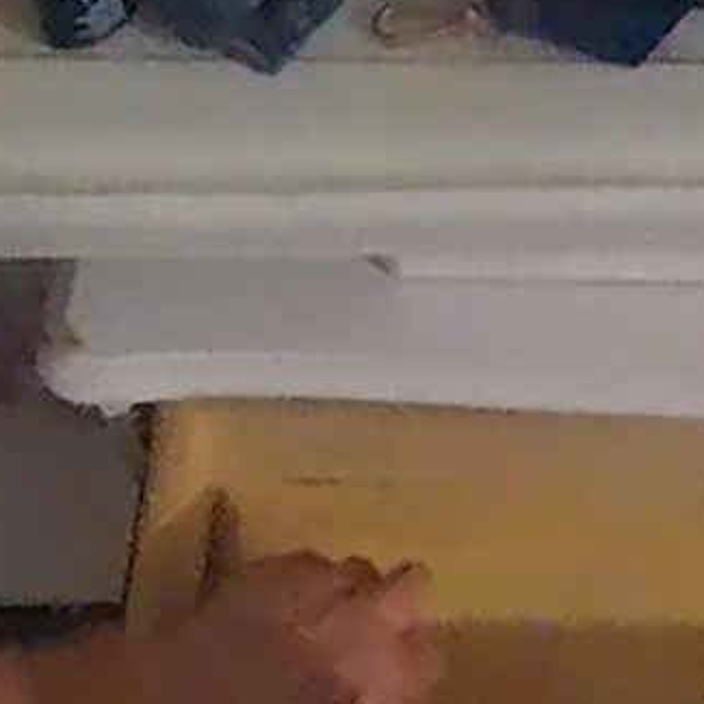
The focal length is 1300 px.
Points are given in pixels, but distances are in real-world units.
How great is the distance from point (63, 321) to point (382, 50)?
0.183m

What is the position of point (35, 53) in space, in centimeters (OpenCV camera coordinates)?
(-9.5, -9.0, 39.1)

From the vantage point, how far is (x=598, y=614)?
0.637m

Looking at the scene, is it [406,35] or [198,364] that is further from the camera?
[198,364]

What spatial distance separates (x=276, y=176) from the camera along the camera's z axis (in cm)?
38.0

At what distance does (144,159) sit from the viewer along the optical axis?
0.382 meters

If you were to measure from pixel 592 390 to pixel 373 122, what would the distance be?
0.167 meters

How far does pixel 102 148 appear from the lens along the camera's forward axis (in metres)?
0.383

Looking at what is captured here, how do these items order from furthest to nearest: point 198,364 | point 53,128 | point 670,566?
point 670,566, point 198,364, point 53,128

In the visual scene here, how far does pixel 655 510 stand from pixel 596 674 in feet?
0.280

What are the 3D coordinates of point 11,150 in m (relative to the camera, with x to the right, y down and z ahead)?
(-0.099, -0.059, 0.383)

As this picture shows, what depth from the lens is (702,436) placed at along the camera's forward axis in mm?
622

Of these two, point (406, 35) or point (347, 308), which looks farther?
point (347, 308)

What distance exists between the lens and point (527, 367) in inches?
19.23

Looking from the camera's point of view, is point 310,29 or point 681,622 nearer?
point 310,29

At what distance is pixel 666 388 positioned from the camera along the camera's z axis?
49.5 centimetres

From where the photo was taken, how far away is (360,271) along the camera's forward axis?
497 mm

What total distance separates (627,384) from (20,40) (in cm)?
25.3

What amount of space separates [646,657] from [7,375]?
1.143ft

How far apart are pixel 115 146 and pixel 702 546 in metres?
0.376

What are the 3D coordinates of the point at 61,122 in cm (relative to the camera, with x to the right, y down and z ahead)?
(-8.6, -6.8, 38.5)

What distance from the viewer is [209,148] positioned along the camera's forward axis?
38.1 centimetres

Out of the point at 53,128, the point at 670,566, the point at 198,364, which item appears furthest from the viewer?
the point at 670,566
